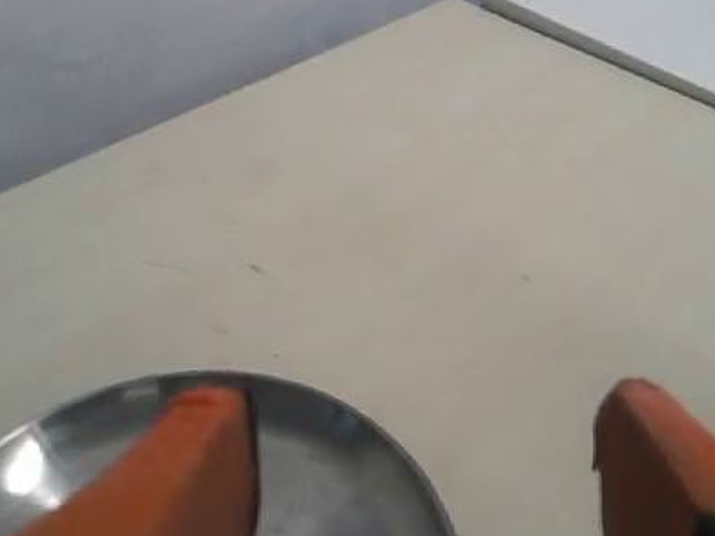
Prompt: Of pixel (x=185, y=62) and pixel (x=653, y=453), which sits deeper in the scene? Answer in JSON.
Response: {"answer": "pixel (x=185, y=62)"}

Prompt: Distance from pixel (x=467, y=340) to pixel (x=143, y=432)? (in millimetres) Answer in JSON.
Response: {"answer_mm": 197}

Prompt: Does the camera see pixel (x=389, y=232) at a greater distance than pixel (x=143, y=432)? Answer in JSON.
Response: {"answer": true}

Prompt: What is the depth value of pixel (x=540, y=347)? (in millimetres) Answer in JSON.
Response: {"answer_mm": 556}

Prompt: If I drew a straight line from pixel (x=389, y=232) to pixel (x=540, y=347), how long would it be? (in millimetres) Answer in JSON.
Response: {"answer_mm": 139}

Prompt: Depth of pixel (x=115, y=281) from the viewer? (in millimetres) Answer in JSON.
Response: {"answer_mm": 578}

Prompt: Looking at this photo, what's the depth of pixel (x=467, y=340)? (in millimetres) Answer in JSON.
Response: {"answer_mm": 557}

